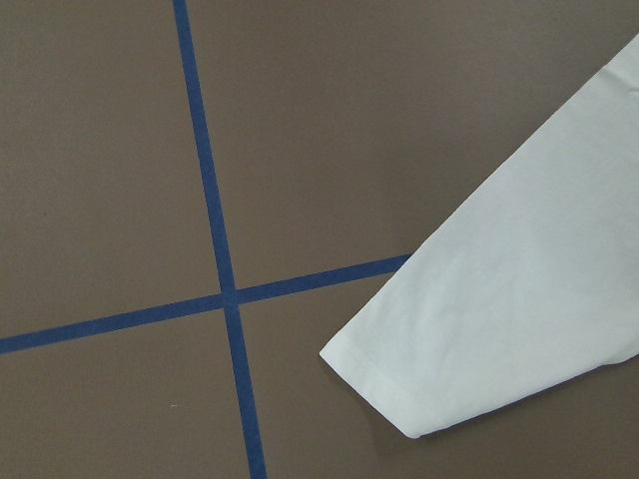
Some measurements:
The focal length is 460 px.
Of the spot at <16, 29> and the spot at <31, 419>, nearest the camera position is the spot at <31, 419>.
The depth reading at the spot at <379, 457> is 292 millimeters.
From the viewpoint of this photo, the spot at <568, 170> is 332 millimeters away.
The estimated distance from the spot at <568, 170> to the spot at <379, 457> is 237 millimeters.
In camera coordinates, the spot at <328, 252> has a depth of 320 millimeters.
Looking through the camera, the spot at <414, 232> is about 324 millimeters away.
